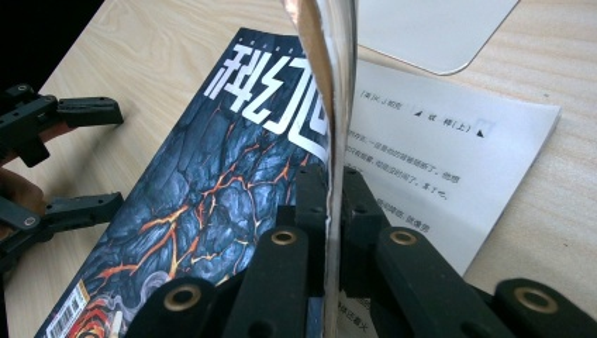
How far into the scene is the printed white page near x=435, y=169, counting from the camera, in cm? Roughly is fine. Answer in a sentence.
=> The range from the camera to the printed white page near x=435, y=169 is 12 cm.
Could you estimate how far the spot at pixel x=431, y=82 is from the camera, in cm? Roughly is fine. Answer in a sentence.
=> Seen from the camera, the spot at pixel x=431, y=82 lies at a depth of 14 cm.
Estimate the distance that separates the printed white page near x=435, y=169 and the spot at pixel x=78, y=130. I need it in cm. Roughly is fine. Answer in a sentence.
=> The straight-line distance between the printed white page near x=435, y=169 and the spot at pixel x=78, y=130 is 32 cm.
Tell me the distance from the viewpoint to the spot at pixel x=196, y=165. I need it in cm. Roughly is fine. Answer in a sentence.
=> From the lens, the spot at pixel x=196, y=165 is about 18 cm away.
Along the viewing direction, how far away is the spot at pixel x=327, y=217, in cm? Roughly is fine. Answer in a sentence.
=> The range from the camera to the spot at pixel x=327, y=217 is 8 cm.
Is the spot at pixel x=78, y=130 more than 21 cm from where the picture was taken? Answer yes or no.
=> Yes
